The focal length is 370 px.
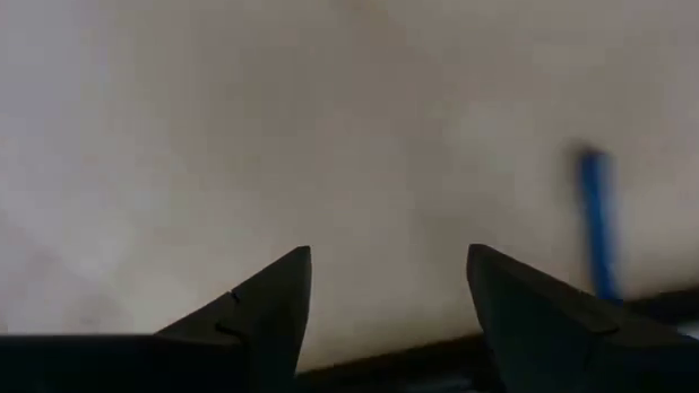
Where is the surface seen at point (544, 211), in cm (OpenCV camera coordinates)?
(7.6, 0.6, 14.1)

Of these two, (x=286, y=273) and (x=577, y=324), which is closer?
(x=577, y=324)

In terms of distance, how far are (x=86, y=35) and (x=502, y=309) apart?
0.131 m

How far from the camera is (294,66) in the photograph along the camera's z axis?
10.7 cm

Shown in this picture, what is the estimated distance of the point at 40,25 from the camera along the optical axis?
0.099 meters

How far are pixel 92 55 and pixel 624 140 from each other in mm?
170

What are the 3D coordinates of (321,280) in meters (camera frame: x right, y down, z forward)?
(-0.012, 0.037, 0.161)

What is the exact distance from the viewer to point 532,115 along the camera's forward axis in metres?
0.117

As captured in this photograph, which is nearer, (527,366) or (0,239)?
(527,366)

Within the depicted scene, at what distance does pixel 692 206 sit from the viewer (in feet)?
0.461

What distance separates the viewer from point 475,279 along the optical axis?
9.9 centimetres

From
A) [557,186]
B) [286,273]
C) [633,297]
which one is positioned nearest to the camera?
[286,273]

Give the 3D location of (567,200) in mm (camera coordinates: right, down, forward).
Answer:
(83, 1, 138)

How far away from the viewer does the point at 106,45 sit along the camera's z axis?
0.337ft

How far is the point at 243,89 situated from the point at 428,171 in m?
0.067

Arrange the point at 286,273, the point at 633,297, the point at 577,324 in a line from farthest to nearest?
the point at 633,297, the point at 286,273, the point at 577,324

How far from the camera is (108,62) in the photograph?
0.105 meters

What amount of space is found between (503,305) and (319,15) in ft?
0.288

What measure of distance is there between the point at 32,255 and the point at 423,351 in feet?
0.601

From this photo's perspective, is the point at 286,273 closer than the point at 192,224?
Yes

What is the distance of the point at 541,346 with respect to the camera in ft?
0.231

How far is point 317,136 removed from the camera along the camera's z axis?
12.0 centimetres

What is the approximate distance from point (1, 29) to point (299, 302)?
109 millimetres
